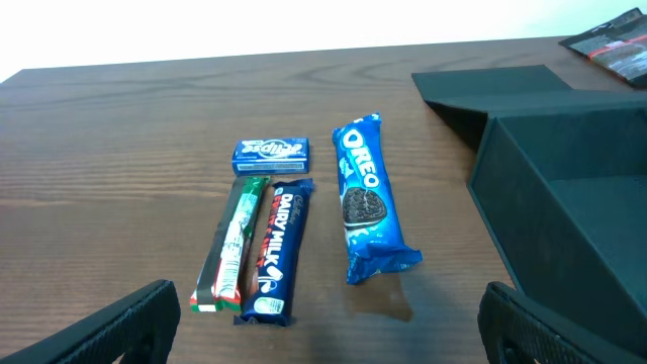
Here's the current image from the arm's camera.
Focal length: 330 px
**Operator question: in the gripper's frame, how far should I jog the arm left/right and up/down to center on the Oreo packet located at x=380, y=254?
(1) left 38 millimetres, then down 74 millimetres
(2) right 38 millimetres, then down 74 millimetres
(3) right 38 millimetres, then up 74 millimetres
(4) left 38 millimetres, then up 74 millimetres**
2

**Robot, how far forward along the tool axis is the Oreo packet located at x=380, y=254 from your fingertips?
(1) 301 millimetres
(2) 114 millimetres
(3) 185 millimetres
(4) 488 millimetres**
2

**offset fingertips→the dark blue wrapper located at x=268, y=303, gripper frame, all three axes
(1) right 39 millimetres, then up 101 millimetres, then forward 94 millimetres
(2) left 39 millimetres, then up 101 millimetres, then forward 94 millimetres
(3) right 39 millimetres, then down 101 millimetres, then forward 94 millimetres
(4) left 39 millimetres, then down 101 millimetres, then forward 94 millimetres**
4

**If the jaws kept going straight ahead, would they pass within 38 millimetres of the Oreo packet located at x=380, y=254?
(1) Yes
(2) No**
2

